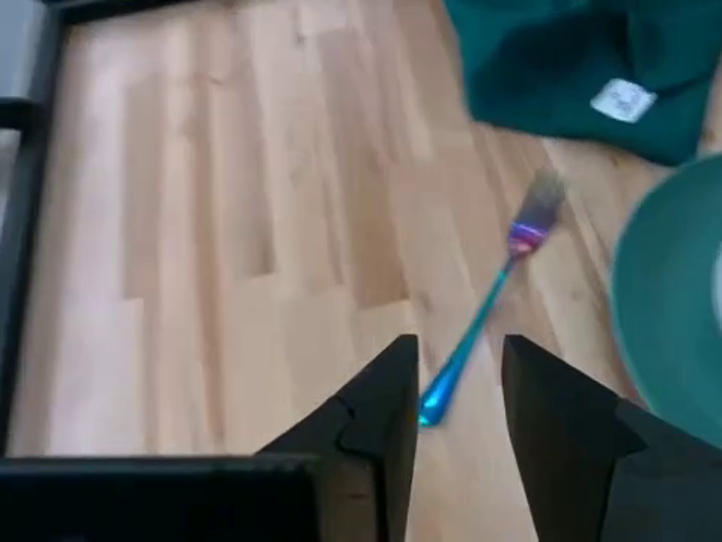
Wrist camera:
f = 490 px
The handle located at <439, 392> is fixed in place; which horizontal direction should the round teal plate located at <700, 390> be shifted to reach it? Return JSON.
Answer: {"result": "left"}
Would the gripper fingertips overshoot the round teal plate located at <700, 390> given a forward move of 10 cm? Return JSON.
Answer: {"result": false}
